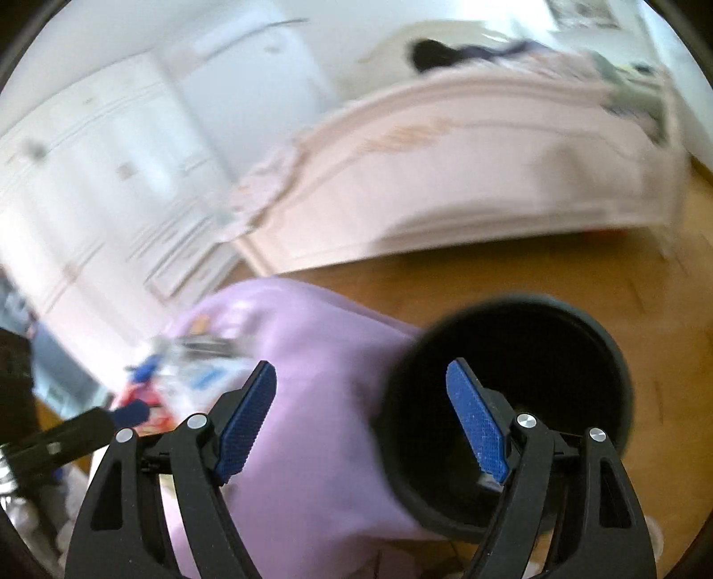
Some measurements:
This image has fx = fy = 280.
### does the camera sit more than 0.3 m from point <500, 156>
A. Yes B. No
A

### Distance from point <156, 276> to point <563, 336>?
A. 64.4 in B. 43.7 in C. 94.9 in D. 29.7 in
C

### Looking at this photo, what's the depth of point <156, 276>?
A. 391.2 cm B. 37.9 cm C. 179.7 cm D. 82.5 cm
C

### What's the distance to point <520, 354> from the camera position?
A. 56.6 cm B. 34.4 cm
B

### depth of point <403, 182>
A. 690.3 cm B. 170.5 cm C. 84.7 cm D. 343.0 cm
C

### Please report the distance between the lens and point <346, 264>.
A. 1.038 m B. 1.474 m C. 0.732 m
B

